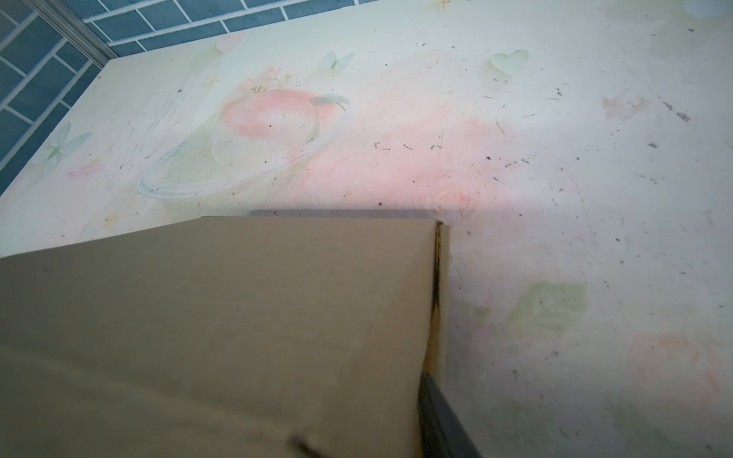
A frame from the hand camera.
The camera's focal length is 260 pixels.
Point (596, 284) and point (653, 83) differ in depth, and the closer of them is point (596, 284).
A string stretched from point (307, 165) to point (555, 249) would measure 22.1 cm.
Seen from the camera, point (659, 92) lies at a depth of 20.1 cm.
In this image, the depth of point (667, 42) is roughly 21.7 cm.
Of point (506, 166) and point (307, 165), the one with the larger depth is point (307, 165).
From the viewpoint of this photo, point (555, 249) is 17.3 cm away.
